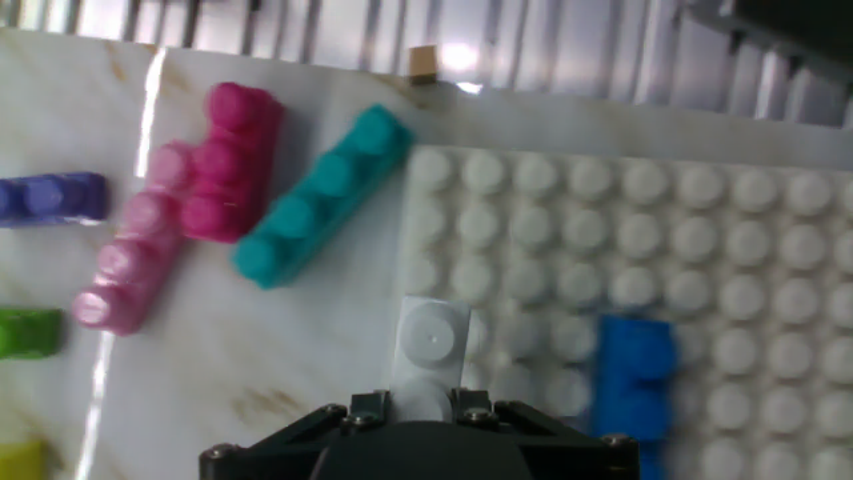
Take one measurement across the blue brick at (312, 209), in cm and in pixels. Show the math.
Physical size: about 12.2 cm
Opposite edges: (250, 278), (394, 119)
Apparent size = sqrt((394 - 250)^2 + (278 - 119)^2) = 215 px
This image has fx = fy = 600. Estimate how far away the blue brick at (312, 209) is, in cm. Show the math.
Distance = focal length * physical size / apparent size = 600 * 12.2 / 215 = 34.0 cm
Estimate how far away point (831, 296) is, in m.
0.359
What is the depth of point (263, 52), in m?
0.404
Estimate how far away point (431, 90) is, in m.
0.399
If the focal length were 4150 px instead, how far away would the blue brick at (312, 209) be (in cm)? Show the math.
Distance = focal length * physical size / apparent size = 4150 * 12.2 / 215 = 235.5 cm
